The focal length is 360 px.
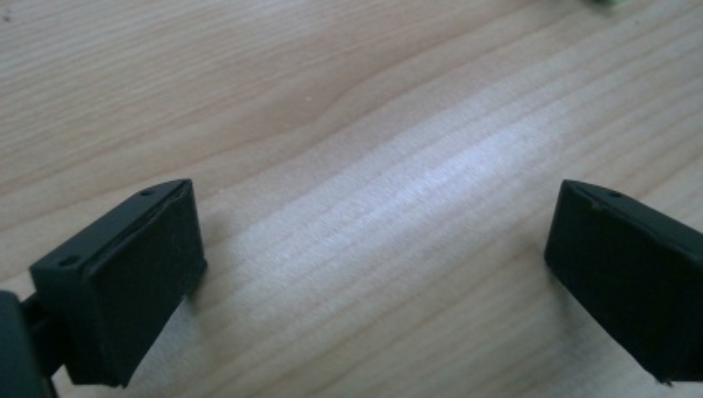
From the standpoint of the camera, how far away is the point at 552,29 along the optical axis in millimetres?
125

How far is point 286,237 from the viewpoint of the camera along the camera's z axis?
0.097 metres

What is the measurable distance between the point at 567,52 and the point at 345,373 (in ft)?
0.408

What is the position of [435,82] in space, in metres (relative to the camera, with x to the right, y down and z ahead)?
(0.028, -0.038, 0.116)

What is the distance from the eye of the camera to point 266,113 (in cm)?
11.1

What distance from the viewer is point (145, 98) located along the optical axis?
0.113 m

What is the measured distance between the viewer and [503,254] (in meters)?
0.096

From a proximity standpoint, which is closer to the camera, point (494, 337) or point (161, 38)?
point (494, 337)

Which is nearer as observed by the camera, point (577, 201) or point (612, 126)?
point (577, 201)

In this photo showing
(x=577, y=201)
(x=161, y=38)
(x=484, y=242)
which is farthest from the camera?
(x=161, y=38)

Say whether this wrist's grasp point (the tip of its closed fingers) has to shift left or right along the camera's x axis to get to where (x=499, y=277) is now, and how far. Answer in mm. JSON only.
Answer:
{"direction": "right", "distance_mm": 29}

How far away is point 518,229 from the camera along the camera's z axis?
99 mm

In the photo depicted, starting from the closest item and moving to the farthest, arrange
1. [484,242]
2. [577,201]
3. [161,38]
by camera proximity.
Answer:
1. [577,201]
2. [484,242]
3. [161,38]

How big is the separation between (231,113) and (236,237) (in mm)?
40

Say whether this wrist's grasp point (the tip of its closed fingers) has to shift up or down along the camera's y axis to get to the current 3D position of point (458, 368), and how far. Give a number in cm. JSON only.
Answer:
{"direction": "down", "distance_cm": 3.5}

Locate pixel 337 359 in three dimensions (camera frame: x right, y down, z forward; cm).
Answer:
(-0.3, 3.9, 8.7)

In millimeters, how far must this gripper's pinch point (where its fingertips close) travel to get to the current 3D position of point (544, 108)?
62

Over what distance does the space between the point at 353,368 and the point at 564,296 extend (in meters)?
0.057

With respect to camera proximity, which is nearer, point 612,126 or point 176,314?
point 176,314

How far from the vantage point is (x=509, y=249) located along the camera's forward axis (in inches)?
3.82

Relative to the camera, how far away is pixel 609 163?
4.20 inches

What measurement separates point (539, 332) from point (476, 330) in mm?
16

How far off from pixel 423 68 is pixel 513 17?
0.041m

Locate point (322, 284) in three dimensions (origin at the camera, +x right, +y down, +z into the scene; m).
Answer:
(-0.007, 0.022, 0.093)

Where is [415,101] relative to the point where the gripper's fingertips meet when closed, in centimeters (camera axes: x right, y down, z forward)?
(1.0, -3.7, 0.1)

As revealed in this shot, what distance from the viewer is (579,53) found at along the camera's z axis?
0.399 feet

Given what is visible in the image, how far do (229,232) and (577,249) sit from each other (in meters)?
0.085
